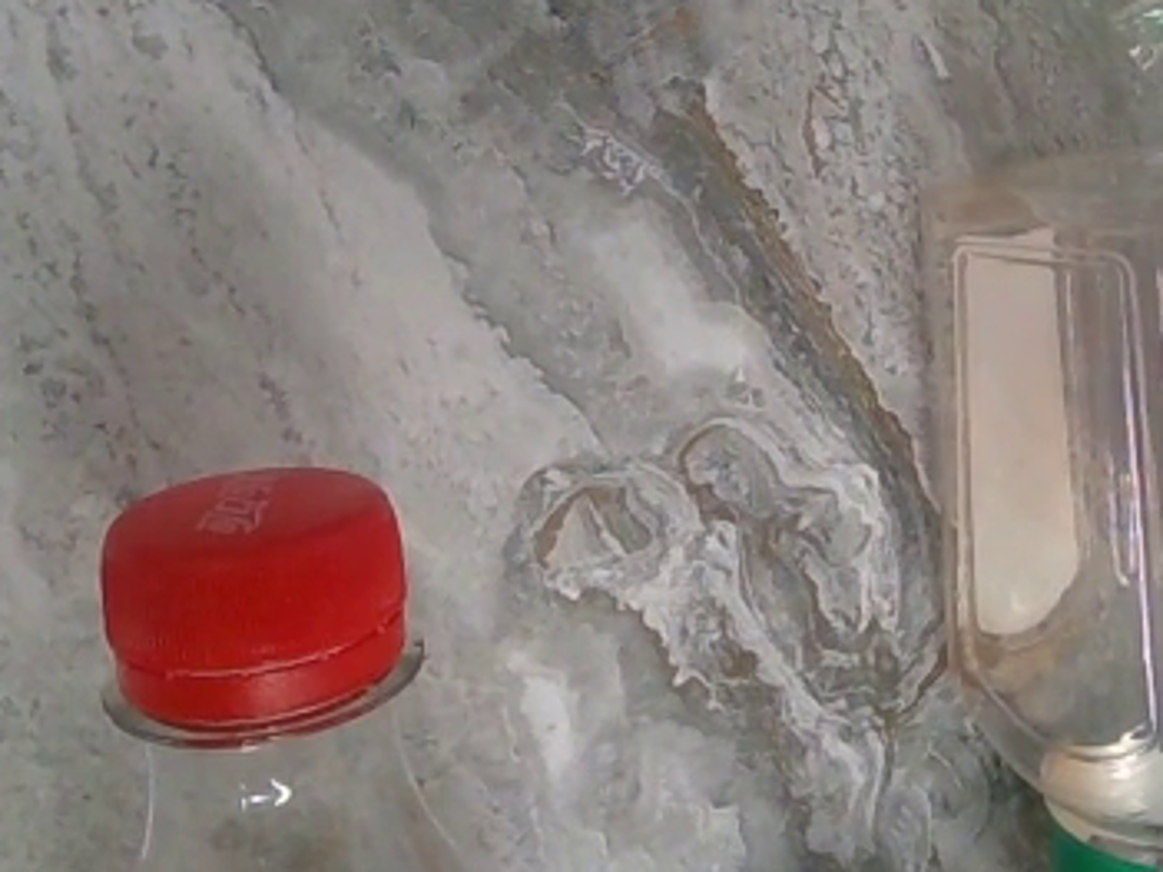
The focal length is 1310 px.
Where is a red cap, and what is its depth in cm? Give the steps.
Position in the image: (253, 585)
Opposite edges: (107, 610), (404, 583)
Span in the image = √((404 - 107)² + (610 - 583)²) = 298 px
Physical span ≈ 2.9 cm
Distance = focal length · physical span / span in the image = 1310 · 2.9 / 298 = 12.7 cm
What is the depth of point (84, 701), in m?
0.16
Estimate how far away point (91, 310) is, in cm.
15.3
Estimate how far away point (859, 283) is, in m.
0.22
